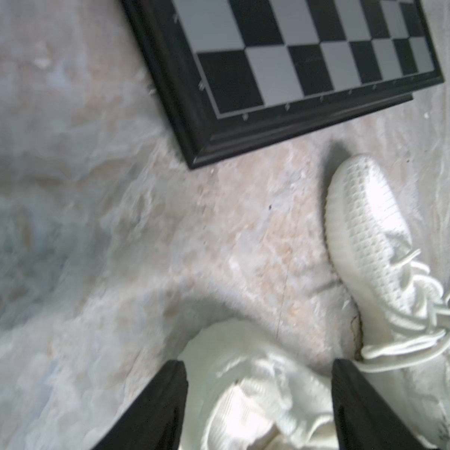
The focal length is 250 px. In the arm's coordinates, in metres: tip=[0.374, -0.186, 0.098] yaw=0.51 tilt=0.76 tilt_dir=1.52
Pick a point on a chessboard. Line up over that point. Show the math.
Chessboard: pixel (264, 71)
Where the gripper would land: (206, 332)
Gap right in the picture ≈ 0.026 m
Gap up in the picture ≈ 0.156 m
Picture right, in the arm's axes = (cos(yaw), sin(yaw)) = (cos(0.51), sin(0.51)) = (0.873, 0.488)
Picture up, in the arm's axes = (-sin(yaw), cos(yaw)) = (-0.488, 0.873)
Move = gap right * picture right + gap up * picture up = 0.026 * (0.873, 0.488) + 0.156 * (-0.488, 0.873) = (-0.053, 0.149) m
New position = tip + move = (0.374, -0.186) + (-0.053, 0.149) = (0.321, -0.037) m
Distance to move = sqrt((-0.053)^2 + 0.149^2) = 0.158 m
Lined up already (within 0.02 m)? 0.158 >= 0.02, so no
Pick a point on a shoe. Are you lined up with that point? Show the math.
Shoe: pixel (416, 344)
Where the gripper would land: (206, 332)
Gap right in the picture ≈ 0.149 m
Gap up in the picture ≈ -0.016 m
Picture right, in the arm's axes = (cos(yaw), sin(yaw)) = (cos(0.51), sin(0.51)) = (0.873, 0.488)
Picture up, in the arm's axes = (-sin(yaw), cos(yaw)) = (-0.488, 0.873)
Move = gap right * picture right + gap up * picture up = 0.149 * (0.873, 0.488) + (-0.016) * (-0.488, 0.873) = (0.138, 0.059) m
New position = tip + move = (0.374, -0.186) + (0.138, 0.059) = (0.512, -0.127) m
Distance to move = sqrt(0.138^2 + 0.059^2) = 0.150 m
Lined up (within 0.02 m)? 0.150 >= 0.02, so no
